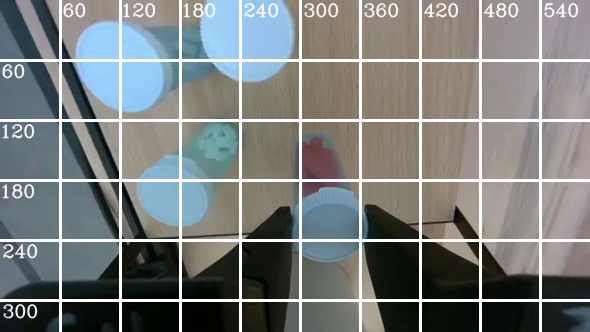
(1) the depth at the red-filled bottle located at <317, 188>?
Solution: 11.1 cm
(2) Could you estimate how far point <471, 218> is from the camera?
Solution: 23.5 cm
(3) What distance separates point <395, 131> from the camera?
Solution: 15.6 cm
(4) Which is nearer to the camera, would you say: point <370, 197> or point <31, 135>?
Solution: Point <370, 197>
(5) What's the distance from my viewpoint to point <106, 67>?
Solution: 8.9 cm
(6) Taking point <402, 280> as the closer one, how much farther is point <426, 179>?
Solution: 9.5 cm
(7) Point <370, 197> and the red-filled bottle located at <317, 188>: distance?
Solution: 7.3 cm
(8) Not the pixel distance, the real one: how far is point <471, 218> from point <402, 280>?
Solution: 19.8 cm
